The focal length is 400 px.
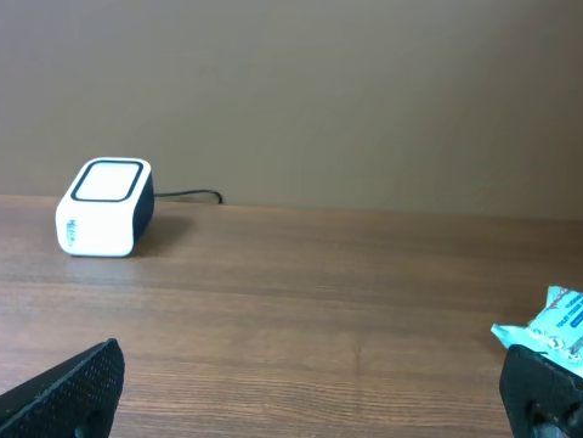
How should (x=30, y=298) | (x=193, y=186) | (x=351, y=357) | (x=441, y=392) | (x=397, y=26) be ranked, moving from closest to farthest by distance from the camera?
(x=441, y=392)
(x=351, y=357)
(x=30, y=298)
(x=397, y=26)
(x=193, y=186)

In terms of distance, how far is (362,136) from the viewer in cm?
59.2

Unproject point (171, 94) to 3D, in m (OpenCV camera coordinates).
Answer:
(-0.172, -0.180, 0.576)

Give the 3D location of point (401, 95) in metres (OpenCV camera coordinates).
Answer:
(0.161, -0.179, 0.564)

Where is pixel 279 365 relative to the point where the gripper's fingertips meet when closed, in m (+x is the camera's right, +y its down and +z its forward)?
(-0.014, 0.091, 0.243)

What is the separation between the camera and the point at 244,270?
471 mm

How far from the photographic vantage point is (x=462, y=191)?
62.3 cm

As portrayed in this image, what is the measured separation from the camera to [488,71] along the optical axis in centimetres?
54.4

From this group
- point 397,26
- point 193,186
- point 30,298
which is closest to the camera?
point 30,298

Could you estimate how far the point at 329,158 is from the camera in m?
0.608

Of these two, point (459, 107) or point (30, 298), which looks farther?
point (459, 107)

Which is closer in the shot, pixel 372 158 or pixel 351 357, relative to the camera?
pixel 351 357

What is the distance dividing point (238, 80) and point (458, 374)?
46.0 centimetres

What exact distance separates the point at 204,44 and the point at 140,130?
16.2cm

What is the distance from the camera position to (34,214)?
58.5 centimetres

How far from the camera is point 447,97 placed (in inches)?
22.17

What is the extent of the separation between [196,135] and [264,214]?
15.7 centimetres

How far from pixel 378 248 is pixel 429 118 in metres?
0.215

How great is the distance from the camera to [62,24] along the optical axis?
21.34 inches

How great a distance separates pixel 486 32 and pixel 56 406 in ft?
2.032

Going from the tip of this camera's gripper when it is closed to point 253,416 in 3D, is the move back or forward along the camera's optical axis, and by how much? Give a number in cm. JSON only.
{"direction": "forward", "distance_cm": 19.9}

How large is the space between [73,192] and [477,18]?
1.876 feet

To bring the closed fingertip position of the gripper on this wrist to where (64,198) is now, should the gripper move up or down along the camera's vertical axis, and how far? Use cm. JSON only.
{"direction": "up", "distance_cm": 5.9}

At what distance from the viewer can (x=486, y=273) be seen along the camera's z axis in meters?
0.481

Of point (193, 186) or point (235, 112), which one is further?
point (193, 186)

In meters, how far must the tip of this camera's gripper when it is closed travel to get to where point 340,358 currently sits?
0.271

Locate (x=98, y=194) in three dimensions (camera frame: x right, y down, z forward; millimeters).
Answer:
(-233, -30, 489)
